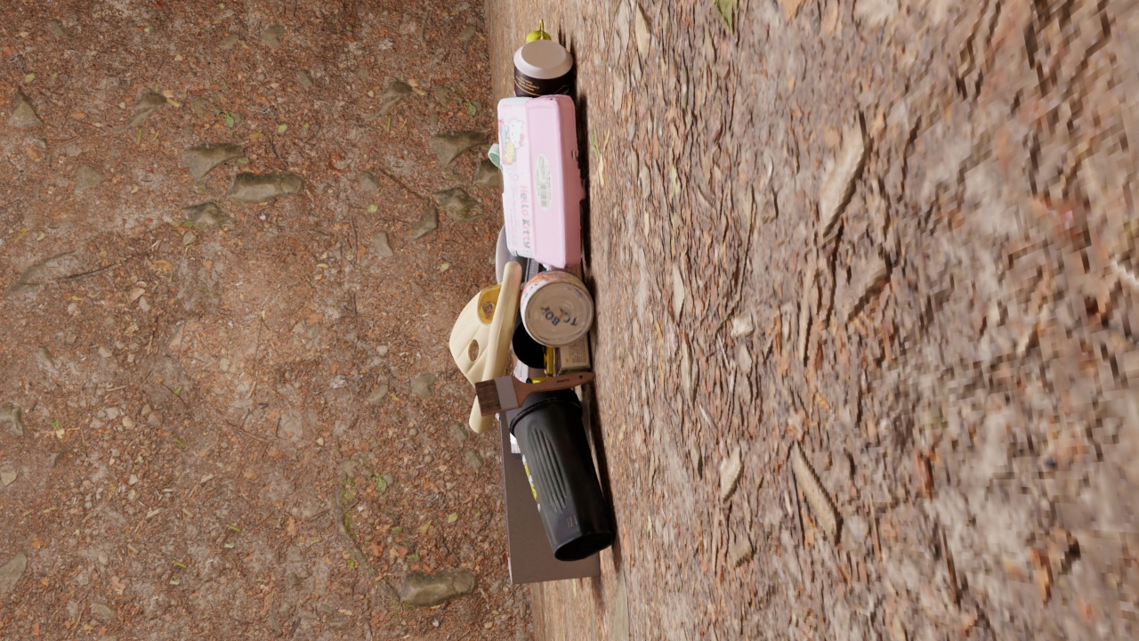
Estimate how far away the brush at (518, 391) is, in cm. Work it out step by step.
Edges: (477, 400), (594, 373)
True span parallel to the image plane ~ 14.2 cm
Span in pixels = sqrt((594 - 477)**2 + (400 - 373)**2) = 120 px
Focal length ~ 820 px
Distance = focal length * true span / span in pixels = 820 * 14.2 / 120 = 97.0 cm
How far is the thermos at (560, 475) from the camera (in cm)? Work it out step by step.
Edges: (537, 392), (582, 559)
True span parallel to the image plane ~ 20.6 cm
Span in pixels = sqrt((582 - 537)**2 + (559 - 392)**2) = 173 px
Distance = focal length * true span / span in pixels = 820 * 20.6 / 173 = 97.6 cm
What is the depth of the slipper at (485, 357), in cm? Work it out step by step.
Edges: (507, 262), (479, 433)
True span parallel to the image plane ~ 22.3 cm
Span in pixels = sqrt((507 - 479)**2 + (433 - 262)**2) = 173 px
Distance = focal length * true span / span in pixels = 820 * 22.3 / 173 = 105.7 cm
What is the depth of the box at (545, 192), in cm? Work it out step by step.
Edges: (541, 96), (554, 267)
True span parallel to the image plane ~ 20.9 cm
Span in pixels = sqrt((554 - 541)**2 + (267 - 96)**2) = 171 px
Distance = focal length * true span / span in pixels = 820 * 20.9 / 171 = 100.2 cm
